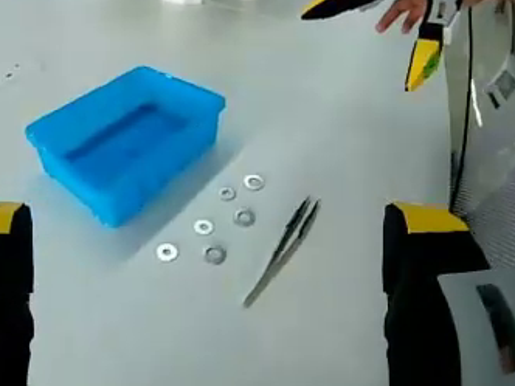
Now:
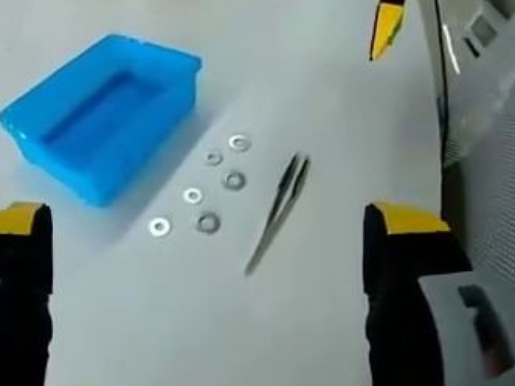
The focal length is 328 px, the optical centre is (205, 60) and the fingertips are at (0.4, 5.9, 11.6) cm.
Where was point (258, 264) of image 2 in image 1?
[257, 298]
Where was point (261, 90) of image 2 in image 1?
[281, 134]
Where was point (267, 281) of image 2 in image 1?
[268, 313]
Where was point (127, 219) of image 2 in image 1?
[138, 242]
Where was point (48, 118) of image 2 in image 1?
[73, 137]
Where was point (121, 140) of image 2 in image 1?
[141, 166]
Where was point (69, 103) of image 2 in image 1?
[94, 125]
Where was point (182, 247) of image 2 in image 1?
[187, 274]
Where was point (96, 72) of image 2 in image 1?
[124, 99]
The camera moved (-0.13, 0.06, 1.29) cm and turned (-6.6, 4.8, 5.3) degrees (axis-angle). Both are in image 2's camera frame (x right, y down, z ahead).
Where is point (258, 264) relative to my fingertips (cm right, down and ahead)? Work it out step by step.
Match in image 1: (257, 298)
Lens distortion: too large to triangulate
Estimated depth ≈ 19.4 cm
Right of the camera ≈ 3.6 cm
Down from the camera ≈ 14.2 cm
Offset = (right, down, depth) − fingertips = (3.6, 14.2, 19.4) − (0.4, 5.9, 11.6) = (3.2, 8.3, 7.8) cm
Between the fingers? no
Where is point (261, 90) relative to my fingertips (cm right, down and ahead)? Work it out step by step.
Match in image 1: (281, 134)
Lens distortion: small
With the camera's turn undone = (281, 134) rotated by (6.6, -4.8, -5.3) degrees = (256, 89)
Disparity in x = 256 − 261 = -5 px, too small to triangulate
Estimated depth ≈ 35.8 cm
Right of the camera = (x − centre x) × depth ÷ focal length = (261 − 205) × 35.8 ÷ 328 = 6.1 cm
Down from the camera = (y − centre y) × depth ÷ focal length = (90 − 60) × 35.8 ÷ 328 = 3.3 cm
Offset = (right, down, depth) − fingertips = (6.1, 3.3, 35.8) − (0.4, 5.9, 11.6) = (5.7, -2.6, 24.2) cm
Between the fingers? no
